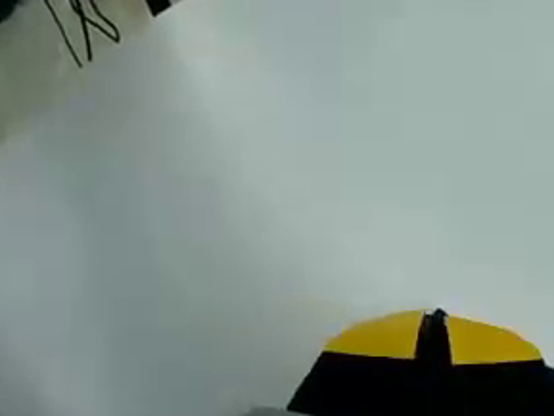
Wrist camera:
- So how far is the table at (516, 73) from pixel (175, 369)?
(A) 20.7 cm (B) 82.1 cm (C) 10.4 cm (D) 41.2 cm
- (A) 20.7 cm
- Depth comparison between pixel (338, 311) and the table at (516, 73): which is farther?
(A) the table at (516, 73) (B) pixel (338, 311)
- (A) the table at (516, 73)
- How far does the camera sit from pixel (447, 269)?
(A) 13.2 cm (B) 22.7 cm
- (A) 13.2 cm
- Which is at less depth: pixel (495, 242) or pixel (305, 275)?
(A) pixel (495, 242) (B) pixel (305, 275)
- (A) pixel (495, 242)
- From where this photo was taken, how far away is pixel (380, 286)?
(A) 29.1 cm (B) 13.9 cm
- (B) 13.9 cm
